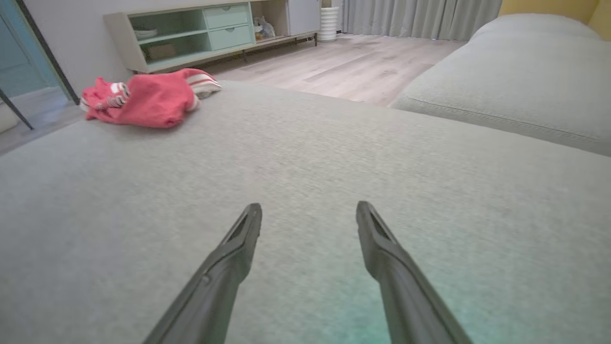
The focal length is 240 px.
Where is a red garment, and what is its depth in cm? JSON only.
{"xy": [147, 103], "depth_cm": 27.3}
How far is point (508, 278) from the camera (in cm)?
11.7
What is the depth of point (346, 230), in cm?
14.9
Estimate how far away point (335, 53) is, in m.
2.397
